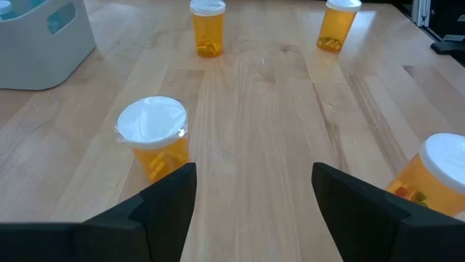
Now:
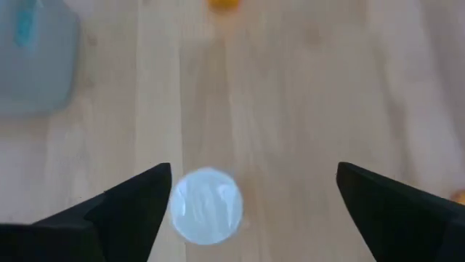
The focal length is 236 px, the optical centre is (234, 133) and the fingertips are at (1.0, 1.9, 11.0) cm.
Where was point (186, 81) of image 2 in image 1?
[165, 88]
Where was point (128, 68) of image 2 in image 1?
[121, 76]
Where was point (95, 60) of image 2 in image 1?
[96, 68]
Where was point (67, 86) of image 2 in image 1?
[64, 76]
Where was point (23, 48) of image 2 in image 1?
[49, 33]
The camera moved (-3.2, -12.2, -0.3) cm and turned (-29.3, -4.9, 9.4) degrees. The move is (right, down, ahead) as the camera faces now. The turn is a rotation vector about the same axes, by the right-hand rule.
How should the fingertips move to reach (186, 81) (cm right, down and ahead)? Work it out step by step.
Match in image 1: (165, 88)
Lens distortion: small
Without the rotation = (165, 88) rotated by (29.3, 4.9, -9.4) degrees = (152, -46)
Parallax in y = -46 - 81 = -127 px
Pixels from centre = -46 - 133 = -179 px
Depth = (focal length * move down - pixels from centre * move ahead) / parallax = (236 * (-12.2) - (-179) * (-0.3)) / (-127) = (-2879.2 - 53.7) / (-127) = -2932.9 / (-127) = 23.1 cm
Right of the camera = (x - centre x) * depth / focal length = (186 - 234) * 23.1 / 236 = -4.7 cm
Down from the camera = (y - centre y) * depth / focal length = (81 - 133) * 23.1 / 236 = -5.1 cm
From the fingertips = (right, down, depth) - fingertips = (-4.7, -5.1, 23.1) - (1.0, 1.9, 11.0) = (-5.7, -7.0, 12.1) cm
Would closing now pinch that exact spot? no
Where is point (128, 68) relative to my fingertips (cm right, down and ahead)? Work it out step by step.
Match in image 1: (121, 76)
Lens distortion: small
Without the rotation = (121, 76) rotated by (29.3, 4.9, -9.4) degrees = (96, -52)
Parallax in y = -52 - 68 = -120 px
Pixels from centre = -52 - 133 = -185 px
Depth = (focal length * move down - pixels from centre * move ahead) / parallax = (236 * (-12.2) - (-185) * (-0.3)) / (-120) = (-2879.2 - 55.5) / (-120) = -2934.7 / (-120) = 24.5 cm
Right of the camera = (x - centre x) * depth / focal length = (128 - 234) * 24.5 / 236 = -11.0 cm
Down from the camera = (y - centre y) * depth / focal length = (68 - 133) * 24.5 / 236 = -6.7 cm
From the fingertips = (right, down, depth) - fingertips = (-11.0, -6.7, 24.5) - (1.0, 1.9, 11.0) = (-12.0, -8.6, 13.5) cm
Would closing now pinch that exact spot? no
